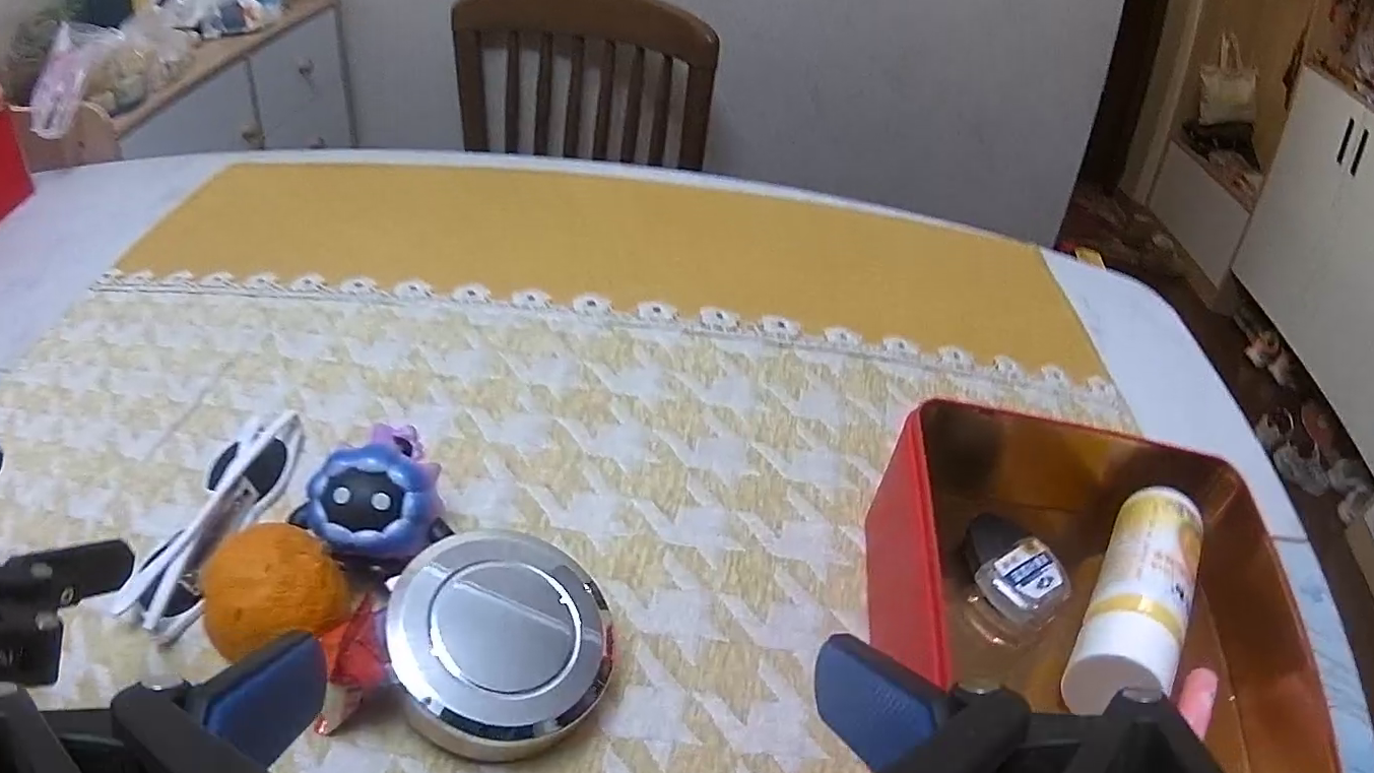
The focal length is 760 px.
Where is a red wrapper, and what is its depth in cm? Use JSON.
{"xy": [352, 655], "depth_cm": 21.9}
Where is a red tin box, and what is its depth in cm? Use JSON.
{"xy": [901, 554], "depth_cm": 24.7}
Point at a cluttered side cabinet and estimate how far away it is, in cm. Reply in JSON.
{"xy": [217, 54], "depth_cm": 79.2}
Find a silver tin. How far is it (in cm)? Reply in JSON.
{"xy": [502, 642], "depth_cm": 23.0}
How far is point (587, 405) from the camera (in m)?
0.355
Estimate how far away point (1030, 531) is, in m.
0.273
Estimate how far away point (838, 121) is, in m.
1.069
